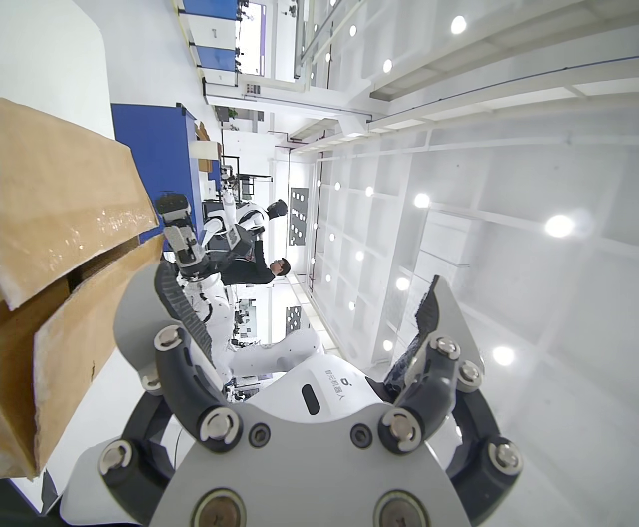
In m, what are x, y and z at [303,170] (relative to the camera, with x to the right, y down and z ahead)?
(-0.296, -4.160, 9.982)

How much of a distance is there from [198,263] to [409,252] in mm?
7884

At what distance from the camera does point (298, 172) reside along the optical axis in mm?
9918

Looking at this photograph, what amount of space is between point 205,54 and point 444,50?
15.964ft

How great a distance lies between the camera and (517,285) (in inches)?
186.49

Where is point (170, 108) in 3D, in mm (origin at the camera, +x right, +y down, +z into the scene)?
(-562, -645, 919)

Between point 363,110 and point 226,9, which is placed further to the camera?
point 363,110

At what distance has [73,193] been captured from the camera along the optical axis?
216 millimetres

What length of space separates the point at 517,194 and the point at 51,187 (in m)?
6.561

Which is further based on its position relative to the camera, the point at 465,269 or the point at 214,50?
the point at 465,269

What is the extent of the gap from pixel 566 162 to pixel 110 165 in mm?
6352

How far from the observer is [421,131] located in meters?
6.515

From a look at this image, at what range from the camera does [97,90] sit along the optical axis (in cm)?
52.0

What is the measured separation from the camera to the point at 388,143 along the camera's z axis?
7.667m

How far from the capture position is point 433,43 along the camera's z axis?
490.0cm

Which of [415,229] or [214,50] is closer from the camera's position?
[214,50]

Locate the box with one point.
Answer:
[60,199]

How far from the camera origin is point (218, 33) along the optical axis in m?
3.893
